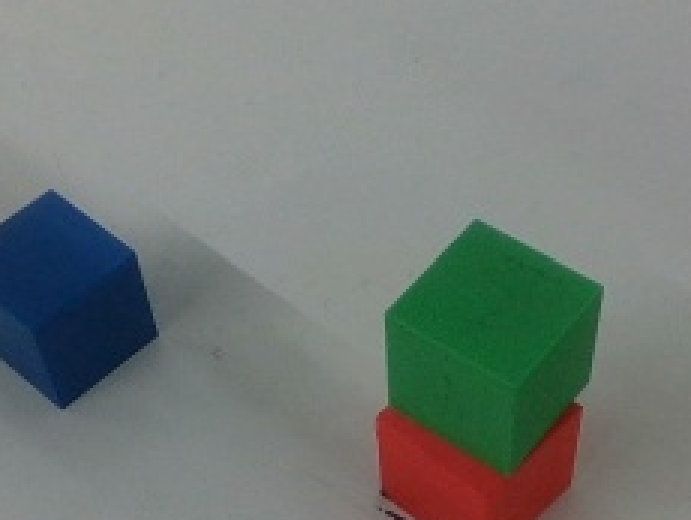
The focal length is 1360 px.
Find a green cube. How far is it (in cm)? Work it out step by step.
Location: (491, 320)
Edge pixels: (436, 430), (540, 257)
Size in the image = √((540 - 436)² + (430 - 257)²) = 202 px
Physical size ≈ 6.6 cm
Depth = focal length × physical size / size in the image = 1360 × 6.6 / 202 = 44.4 cm
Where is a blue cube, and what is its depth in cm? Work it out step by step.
Location: (52, 287)
Edge pixels: (5, 223), (110, 370)
Size in the image = √((110 - 5)² + (370 - 223)²) = 181 px
Physical size ≈ 6.8 cm
Depth = focal length × physical size / size in the image = 1360 × 6.8 / 181 = 51.1 cm
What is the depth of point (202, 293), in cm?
55.5
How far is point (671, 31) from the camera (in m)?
0.637
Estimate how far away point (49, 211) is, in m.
0.519
